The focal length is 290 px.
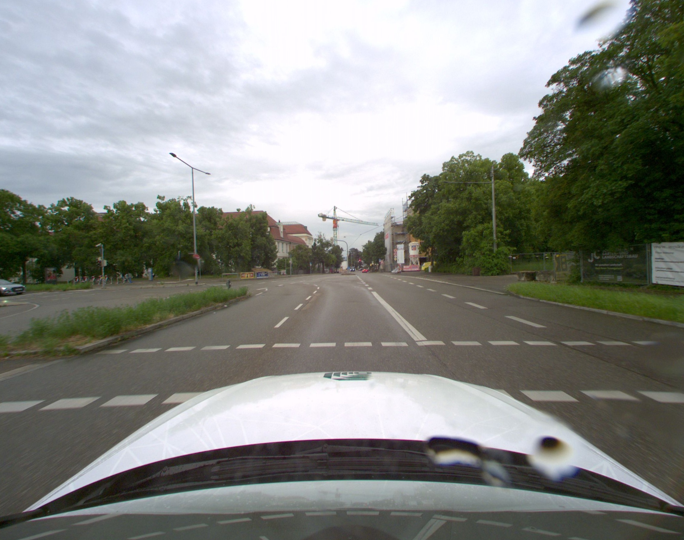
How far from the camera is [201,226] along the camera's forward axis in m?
48.9

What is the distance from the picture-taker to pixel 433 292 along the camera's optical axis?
50.3 feet

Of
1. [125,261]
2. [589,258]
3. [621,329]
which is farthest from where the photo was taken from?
[125,261]

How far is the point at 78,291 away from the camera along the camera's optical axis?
1089 inches

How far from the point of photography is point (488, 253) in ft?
96.7

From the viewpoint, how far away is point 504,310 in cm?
946

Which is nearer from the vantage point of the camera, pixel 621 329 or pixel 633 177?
pixel 621 329

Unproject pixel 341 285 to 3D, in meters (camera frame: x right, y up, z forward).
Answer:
(-0.01, -1.12, 22.01)

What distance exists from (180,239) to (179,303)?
4081 centimetres

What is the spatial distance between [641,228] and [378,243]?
59515 millimetres

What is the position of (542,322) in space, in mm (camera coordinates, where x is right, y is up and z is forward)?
(5130, -1326, 7486)

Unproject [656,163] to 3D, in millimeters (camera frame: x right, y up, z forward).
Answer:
(12222, 4065, 11164)

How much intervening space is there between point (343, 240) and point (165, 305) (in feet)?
135

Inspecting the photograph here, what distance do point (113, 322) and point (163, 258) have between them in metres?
45.8

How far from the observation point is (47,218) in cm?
4329

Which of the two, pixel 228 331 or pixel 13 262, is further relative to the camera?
pixel 13 262

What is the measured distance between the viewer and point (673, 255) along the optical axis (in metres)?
11.6

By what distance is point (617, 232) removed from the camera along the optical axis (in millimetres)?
13669

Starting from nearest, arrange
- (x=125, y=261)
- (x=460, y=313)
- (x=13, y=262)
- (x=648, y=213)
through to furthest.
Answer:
(x=460, y=313) < (x=648, y=213) < (x=125, y=261) < (x=13, y=262)

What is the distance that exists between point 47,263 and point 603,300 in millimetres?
67589

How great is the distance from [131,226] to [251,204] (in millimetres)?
18609

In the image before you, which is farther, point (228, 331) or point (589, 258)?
point (589, 258)

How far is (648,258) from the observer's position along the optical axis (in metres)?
12.6
